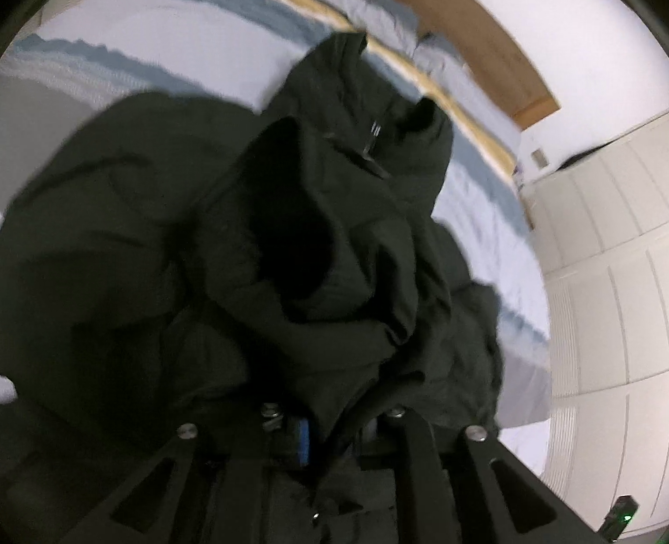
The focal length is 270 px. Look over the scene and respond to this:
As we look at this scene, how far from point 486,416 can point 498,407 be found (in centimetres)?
20.2

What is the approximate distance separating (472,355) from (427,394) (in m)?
0.092

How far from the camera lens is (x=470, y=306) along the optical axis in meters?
0.286

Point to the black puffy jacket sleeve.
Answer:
(320, 255)

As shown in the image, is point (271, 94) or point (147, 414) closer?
point (147, 414)

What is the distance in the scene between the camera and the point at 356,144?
11.47 inches

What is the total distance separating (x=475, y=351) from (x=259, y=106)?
39.8 centimetres

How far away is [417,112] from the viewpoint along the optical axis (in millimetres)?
342

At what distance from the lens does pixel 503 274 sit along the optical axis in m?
0.536

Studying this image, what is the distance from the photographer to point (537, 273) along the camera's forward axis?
0.768 m

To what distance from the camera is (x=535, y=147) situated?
49.74 inches

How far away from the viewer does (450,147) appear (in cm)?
35.4

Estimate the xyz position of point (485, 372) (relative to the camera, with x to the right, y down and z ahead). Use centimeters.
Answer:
(17.2, 11.2, 25.7)

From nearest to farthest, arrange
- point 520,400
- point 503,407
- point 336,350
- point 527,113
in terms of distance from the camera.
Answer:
point 336,350
point 503,407
point 520,400
point 527,113

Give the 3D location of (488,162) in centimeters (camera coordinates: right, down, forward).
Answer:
(58.0, -42.3, 84.3)

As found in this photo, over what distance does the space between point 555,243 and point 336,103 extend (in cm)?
166.9

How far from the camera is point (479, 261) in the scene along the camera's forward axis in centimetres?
47.4

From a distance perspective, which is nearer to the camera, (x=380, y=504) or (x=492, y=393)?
(x=380, y=504)
